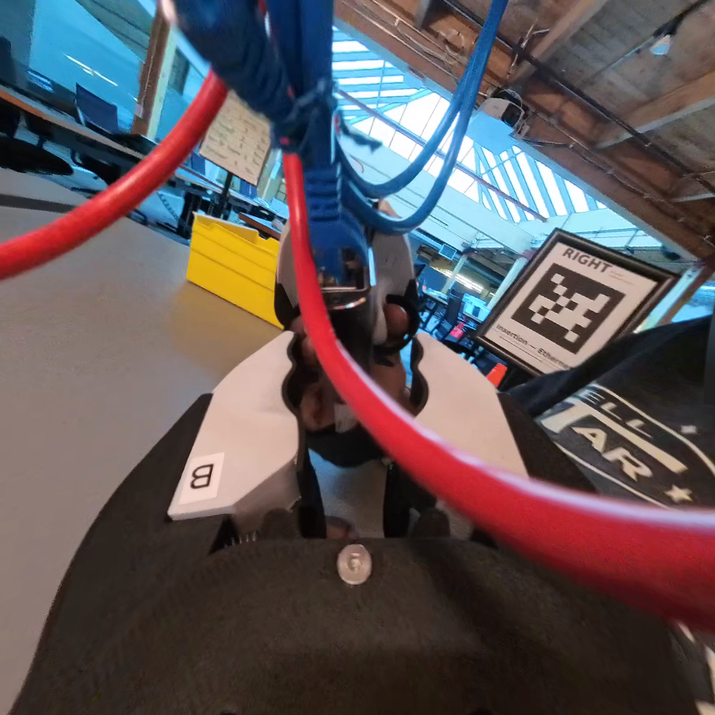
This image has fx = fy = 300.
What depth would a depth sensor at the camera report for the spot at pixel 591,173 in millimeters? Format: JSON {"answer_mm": 3757}
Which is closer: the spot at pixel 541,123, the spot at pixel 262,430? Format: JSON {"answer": "spot at pixel 262,430"}
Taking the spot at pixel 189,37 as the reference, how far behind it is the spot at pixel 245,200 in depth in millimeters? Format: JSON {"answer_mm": 4258}
